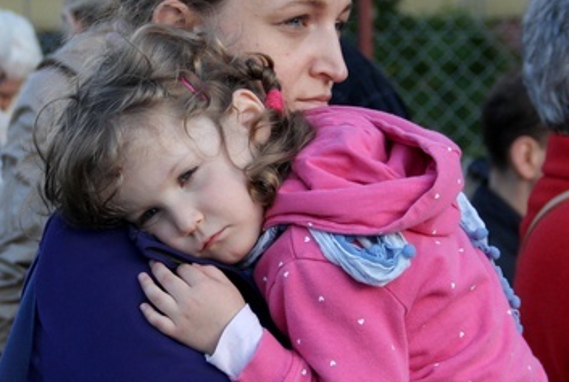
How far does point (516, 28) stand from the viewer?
29.4ft

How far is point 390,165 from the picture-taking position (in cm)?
181

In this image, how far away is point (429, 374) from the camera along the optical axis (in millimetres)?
1766

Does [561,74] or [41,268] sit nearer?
[41,268]

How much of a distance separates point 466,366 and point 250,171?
36 centimetres

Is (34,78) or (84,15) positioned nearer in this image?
(84,15)

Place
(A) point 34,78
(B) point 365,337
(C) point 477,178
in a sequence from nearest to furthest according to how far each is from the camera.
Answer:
(B) point 365,337
(A) point 34,78
(C) point 477,178

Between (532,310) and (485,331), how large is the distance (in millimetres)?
968

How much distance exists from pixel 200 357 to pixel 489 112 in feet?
9.86

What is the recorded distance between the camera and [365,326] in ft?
5.54

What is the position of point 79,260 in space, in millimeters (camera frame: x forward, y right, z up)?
(1752, -250, -85)

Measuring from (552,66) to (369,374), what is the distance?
1.48 meters

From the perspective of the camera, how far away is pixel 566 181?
288 cm

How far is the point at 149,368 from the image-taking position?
5.48ft

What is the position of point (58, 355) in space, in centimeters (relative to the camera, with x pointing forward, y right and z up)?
(173, -27, -20)

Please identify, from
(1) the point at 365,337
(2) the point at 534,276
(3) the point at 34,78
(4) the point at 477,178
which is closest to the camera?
(1) the point at 365,337

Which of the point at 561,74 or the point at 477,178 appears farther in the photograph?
the point at 477,178

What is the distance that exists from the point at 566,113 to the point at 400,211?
1.31 metres

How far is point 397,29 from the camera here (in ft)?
25.3

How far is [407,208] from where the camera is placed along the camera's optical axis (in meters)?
1.75

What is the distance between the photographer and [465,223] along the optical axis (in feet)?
6.39

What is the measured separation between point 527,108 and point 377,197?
9.09 feet

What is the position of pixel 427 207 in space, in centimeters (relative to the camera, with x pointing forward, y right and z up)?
(176, 17, -2)
